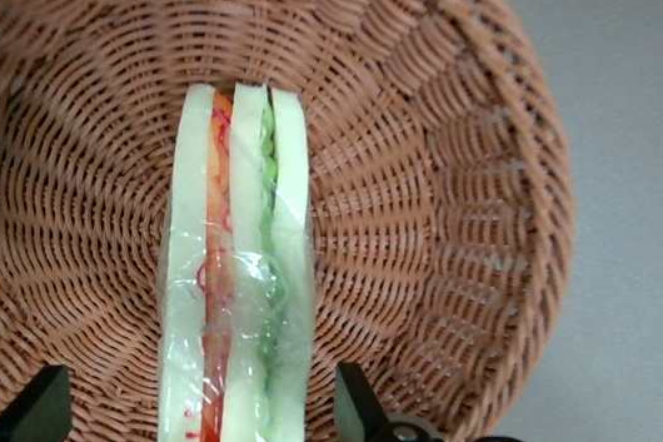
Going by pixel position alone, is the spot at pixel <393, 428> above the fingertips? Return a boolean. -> False
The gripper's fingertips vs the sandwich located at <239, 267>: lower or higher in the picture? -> Lower
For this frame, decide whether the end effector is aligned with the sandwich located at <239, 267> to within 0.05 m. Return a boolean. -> True
